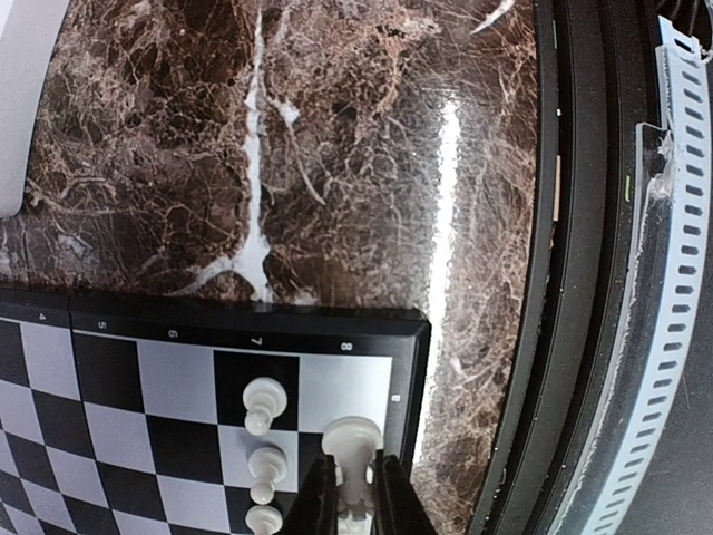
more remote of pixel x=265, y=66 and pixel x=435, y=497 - Pixel x=435, y=497.
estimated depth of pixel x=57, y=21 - 0.118 metres.
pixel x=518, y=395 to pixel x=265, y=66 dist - 0.177 metres.
